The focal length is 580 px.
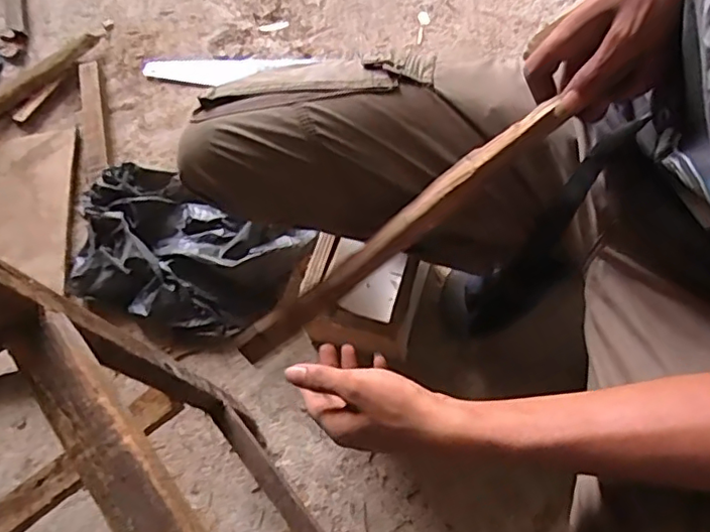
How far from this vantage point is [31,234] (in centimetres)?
84.8

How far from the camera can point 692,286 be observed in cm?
43.1

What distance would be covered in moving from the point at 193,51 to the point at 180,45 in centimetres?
3.0

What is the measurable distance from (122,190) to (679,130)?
0.667m

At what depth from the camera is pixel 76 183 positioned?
0.889 m

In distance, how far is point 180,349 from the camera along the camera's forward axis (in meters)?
0.748

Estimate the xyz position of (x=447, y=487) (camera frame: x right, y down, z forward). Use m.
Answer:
(0.105, 0.250, 0.655)

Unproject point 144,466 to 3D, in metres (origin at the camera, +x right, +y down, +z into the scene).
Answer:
(-0.102, 0.098, 0.294)

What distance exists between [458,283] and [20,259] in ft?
1.949

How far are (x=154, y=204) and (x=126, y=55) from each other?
34.1 cm

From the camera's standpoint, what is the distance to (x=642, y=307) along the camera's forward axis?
454 millimetres

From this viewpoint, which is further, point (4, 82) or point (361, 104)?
point (4, 82)

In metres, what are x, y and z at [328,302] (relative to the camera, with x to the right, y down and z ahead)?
(-0.025, 0.035, 0.554)

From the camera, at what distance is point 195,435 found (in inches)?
28.26

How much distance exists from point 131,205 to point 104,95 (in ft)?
0.909

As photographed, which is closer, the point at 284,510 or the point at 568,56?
the point at 568,56

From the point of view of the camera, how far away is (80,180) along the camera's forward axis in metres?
0.888

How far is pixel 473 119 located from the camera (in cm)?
49.6

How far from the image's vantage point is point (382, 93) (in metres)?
0.504

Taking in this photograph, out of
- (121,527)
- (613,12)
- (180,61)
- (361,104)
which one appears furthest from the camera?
(180,61)

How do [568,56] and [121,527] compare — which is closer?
[121,527]

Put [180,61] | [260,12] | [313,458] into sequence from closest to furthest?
[313,458]
[180,61]
[260,12]

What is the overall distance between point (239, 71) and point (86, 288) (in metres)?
0.418
